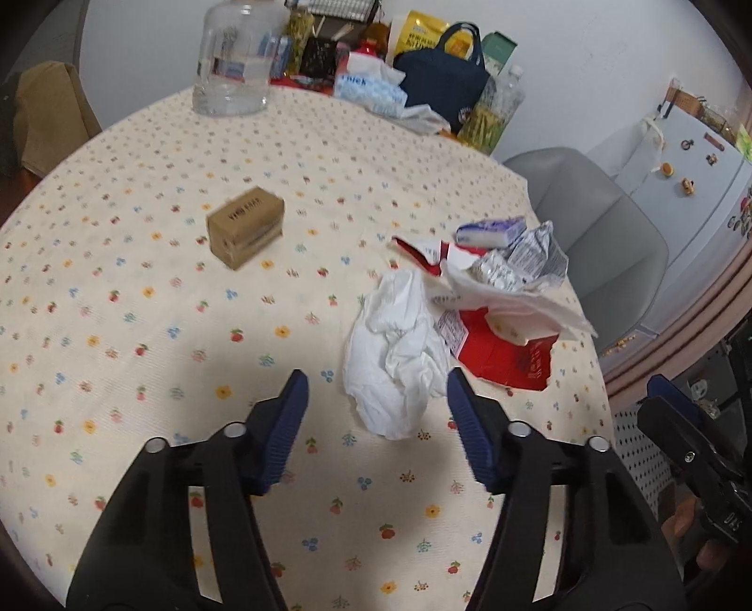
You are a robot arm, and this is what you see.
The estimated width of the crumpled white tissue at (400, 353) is 6.1 centimetres.
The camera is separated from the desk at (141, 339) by 11.5 centimetres.
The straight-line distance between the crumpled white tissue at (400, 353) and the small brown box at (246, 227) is 11.0 centimetres.
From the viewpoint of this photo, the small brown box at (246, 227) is 14.8 centimetres away.
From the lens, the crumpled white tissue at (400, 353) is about 14.9 centimetres away.
